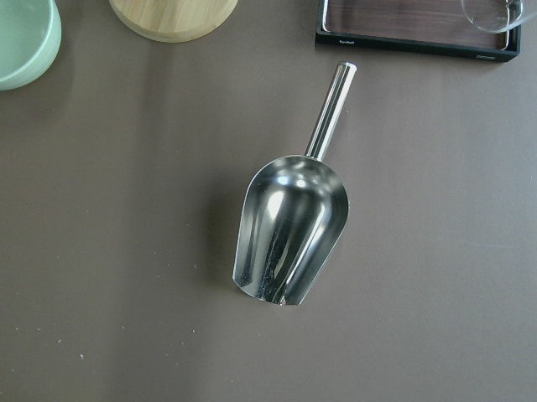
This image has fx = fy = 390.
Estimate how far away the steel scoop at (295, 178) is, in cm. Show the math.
True size ≈ 8.2 cm
Edges: (259, 170), (345, 191)
Apparent size = √((345 - 259)² + (191 - 170)²) = 89 px
Depth = focal length · true size / apparent size = 390 · 8.2 / 89 = 35.9 cm
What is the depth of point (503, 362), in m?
0.379
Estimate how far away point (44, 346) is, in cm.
38.4
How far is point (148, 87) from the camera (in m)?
0.413
